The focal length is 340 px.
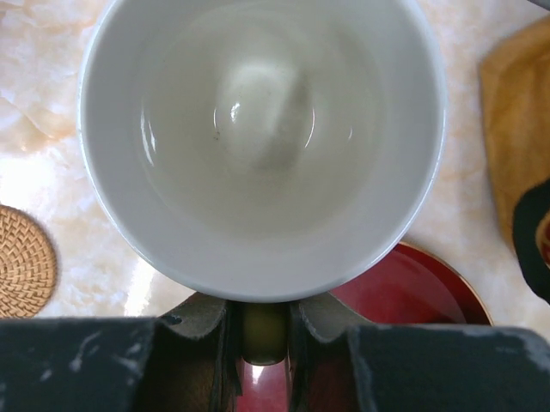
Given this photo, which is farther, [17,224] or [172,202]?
[17,224]

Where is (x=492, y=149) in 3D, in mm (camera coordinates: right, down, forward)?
(199, -54, 304)

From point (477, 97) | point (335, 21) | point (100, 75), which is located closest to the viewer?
point (100, 75)

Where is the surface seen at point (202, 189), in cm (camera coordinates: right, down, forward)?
(-2.5, -0.7, 11.6)

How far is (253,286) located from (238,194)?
5.1cm

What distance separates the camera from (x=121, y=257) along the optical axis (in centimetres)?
27.6

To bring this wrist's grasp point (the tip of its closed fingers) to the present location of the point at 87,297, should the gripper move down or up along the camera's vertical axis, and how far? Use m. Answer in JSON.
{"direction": "down", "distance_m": 0.053}

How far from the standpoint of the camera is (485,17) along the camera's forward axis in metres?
0.300

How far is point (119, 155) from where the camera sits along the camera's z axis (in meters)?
0.084

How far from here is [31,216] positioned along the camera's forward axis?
26.3cm

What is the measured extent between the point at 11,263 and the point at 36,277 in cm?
2.1

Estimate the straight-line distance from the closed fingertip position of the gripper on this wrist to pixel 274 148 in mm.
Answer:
51

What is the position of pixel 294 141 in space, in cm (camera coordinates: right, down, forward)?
(0.9, -3.3, 16.3)

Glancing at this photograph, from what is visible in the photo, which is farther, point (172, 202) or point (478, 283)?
point (478, 283)

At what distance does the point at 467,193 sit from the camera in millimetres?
314

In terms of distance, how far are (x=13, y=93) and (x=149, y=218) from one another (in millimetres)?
253

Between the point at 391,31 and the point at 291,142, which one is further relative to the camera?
the point at 291,142

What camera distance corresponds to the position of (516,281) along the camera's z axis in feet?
1.086

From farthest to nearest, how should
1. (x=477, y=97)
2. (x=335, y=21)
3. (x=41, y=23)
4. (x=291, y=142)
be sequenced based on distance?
(x=477, y=97)
(x=41, y=23)
(x=291, y=142)
(x=335, y=21)

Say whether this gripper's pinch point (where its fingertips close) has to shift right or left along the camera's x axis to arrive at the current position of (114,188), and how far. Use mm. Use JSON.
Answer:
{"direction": "left", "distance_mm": 34}

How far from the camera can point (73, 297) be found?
0.898ft

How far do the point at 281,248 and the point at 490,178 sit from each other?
0.988 feet

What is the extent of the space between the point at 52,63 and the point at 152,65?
226 mm

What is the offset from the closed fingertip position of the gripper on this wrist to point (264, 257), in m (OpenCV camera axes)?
(0.001, -0.007, -0.057)

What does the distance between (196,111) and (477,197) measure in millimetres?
292

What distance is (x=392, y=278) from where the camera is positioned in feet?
1.009

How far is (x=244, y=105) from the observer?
158 mm
